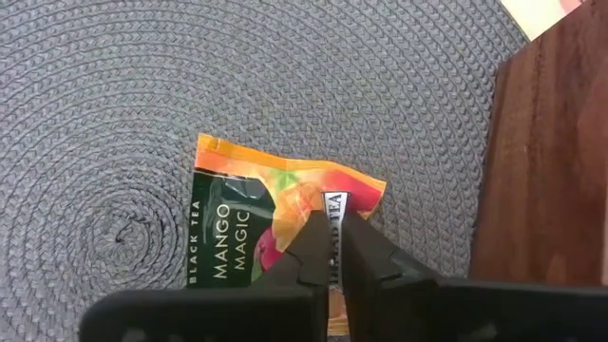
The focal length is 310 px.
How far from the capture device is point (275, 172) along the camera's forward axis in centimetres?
10.6

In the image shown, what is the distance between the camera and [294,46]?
0.376 feet

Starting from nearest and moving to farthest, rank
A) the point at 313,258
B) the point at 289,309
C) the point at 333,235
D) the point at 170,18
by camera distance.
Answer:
the point at 289,309 < the point at 313,258 < the point at 333,235 < the point at 170,18

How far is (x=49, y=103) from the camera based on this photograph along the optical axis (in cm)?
10.6

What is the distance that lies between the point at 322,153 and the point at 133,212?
0.066 meters

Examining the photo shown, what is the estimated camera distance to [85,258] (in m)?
0.098

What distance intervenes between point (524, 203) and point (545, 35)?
0.061m

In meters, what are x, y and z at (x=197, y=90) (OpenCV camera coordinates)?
(-0.037, -0.029, 0.109)

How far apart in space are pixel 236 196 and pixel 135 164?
3.6 cm

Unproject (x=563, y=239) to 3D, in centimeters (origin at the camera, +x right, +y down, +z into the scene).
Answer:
(6.7, 1.7, 7.7)

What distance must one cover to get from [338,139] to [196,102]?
5.2 cm

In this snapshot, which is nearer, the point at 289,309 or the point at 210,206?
the point at 289,309

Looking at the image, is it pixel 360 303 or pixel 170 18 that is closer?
pixel 360 303

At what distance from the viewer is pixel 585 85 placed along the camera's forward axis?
3.28 inches

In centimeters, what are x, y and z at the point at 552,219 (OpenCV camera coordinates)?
(6.8, 1.3, 8.2)

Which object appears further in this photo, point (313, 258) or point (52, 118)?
point (52, 118)

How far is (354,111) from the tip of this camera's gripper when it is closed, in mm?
42

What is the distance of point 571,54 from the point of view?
0.092 meters

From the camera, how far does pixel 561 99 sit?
0.296ft

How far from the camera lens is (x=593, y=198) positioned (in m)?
0.073

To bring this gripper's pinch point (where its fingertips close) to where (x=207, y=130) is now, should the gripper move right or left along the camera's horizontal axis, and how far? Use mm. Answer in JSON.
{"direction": "left", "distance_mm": 43}

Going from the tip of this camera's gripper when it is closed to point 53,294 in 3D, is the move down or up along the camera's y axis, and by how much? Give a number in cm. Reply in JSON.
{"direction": "down", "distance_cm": 2.0}

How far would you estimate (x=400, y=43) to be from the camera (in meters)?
0.117

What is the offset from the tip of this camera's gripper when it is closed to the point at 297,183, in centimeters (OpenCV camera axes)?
(-1.2, -1.5, -0.4)

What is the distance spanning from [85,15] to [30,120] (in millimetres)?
43

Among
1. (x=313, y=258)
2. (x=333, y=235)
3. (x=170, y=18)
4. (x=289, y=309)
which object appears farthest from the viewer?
(x=170, y=18)

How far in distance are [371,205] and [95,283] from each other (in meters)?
0.093
